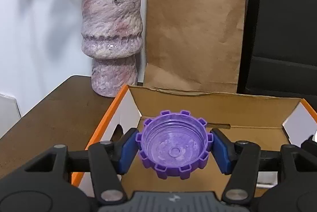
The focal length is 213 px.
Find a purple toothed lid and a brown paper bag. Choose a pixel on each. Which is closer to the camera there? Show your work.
Purple toothed lid: at (173, 143), depth ≈ 14.7 cm
Brown paper bag: at (193, 35), depth ≈ 43.2 cm
Depths: 14.7 < 43.2
Closer: purple toothed lid
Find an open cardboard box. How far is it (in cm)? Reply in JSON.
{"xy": [216, 109], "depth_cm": 38.2}
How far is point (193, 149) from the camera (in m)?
0.142
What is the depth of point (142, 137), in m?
0.140
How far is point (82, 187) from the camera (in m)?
0.182
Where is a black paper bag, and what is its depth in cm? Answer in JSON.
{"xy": [302, 27], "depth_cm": 34.5}
